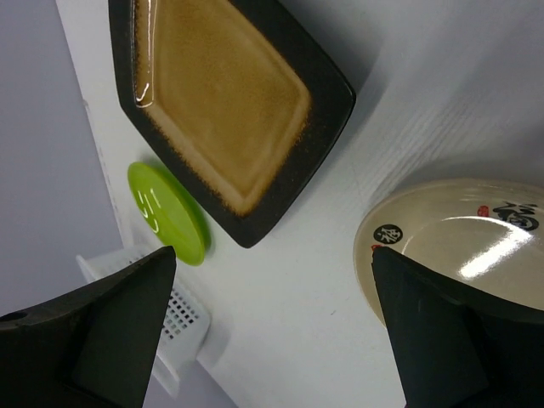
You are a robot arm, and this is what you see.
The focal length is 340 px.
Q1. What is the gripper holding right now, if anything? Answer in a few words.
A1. Nothing

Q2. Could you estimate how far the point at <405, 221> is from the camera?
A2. 18.8 centimeters

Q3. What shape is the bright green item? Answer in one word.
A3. Round

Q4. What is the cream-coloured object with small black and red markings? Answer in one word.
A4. Plate

